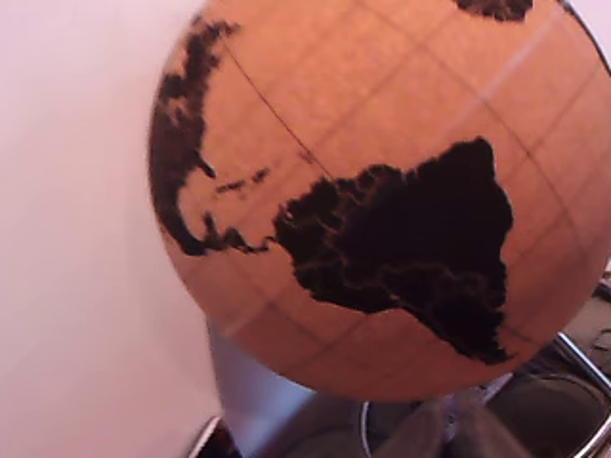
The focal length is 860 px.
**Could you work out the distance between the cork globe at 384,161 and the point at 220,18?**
10.9 cm

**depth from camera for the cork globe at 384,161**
34.4 cm

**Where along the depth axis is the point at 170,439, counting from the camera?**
58.0 cm

